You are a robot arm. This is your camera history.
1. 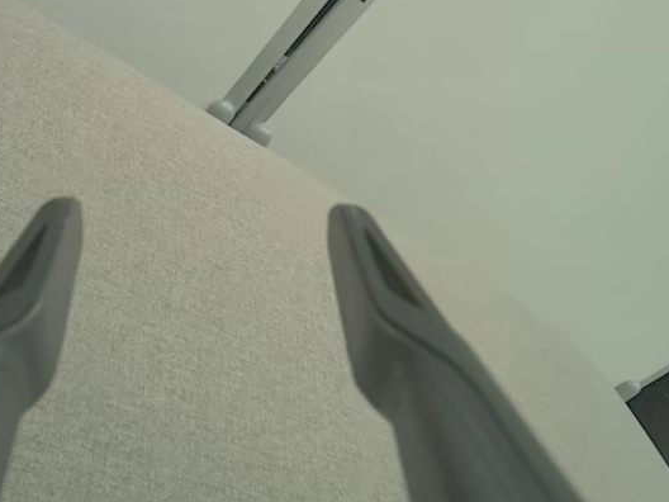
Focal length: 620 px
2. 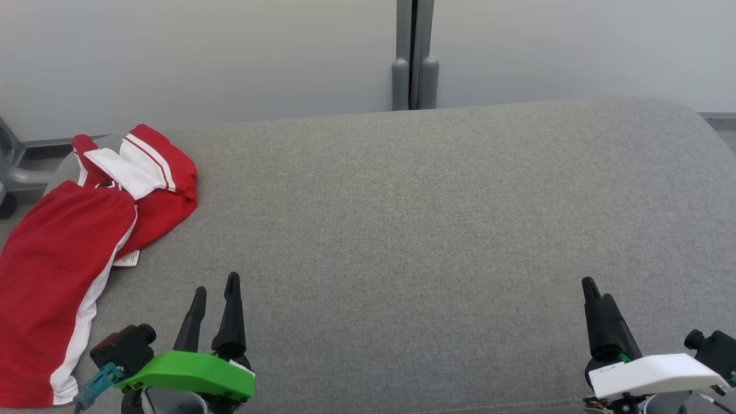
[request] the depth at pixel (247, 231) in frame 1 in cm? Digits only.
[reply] 40.6
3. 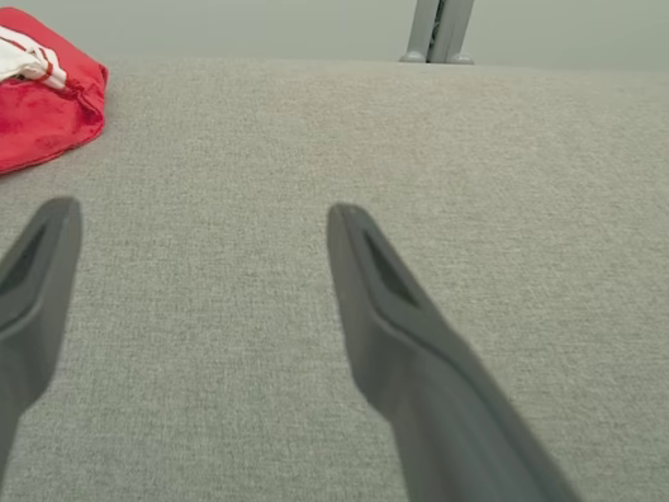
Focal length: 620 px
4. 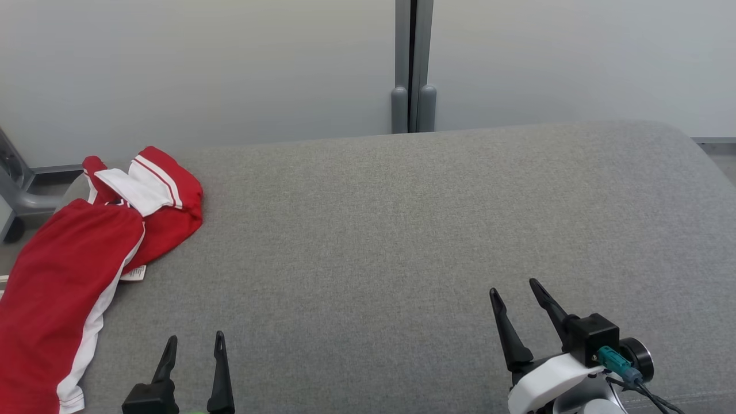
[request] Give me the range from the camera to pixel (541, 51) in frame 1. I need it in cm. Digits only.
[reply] 93.8
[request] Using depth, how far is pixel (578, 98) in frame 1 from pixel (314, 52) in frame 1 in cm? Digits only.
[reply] 40.3
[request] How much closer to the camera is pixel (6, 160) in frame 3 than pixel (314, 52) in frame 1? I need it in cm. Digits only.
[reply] 56.8
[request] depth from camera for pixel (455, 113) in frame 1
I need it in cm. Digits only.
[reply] 98.2
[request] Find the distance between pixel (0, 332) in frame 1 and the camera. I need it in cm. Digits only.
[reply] 6.9
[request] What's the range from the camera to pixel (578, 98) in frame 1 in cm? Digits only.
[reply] 100.0
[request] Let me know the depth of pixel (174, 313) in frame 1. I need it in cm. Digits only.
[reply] 30.3
